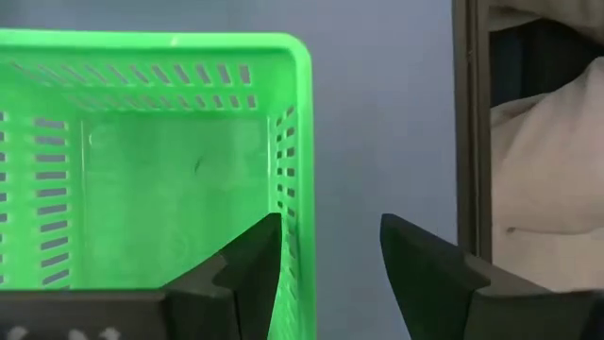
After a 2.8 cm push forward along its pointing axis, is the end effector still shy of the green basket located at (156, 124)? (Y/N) Y
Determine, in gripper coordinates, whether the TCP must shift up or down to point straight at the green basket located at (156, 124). Up
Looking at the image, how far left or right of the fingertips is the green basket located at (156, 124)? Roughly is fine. Left 8 cm
